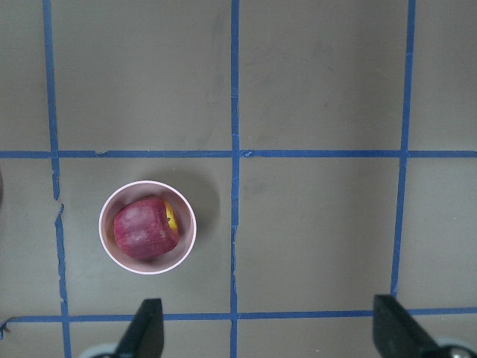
Relative to the hand, does the bowl at (133,192) fall on the left or right?
left
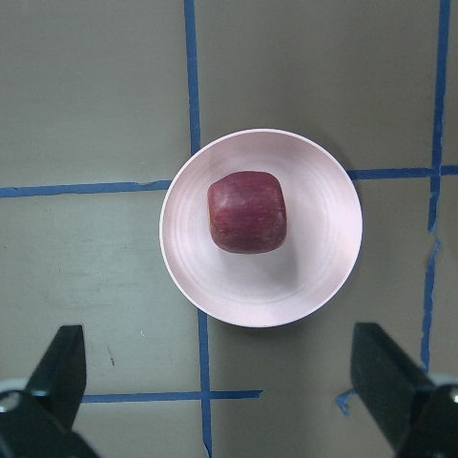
Relative to the hand, does the plate at (274,288) fall on the left or right?
right
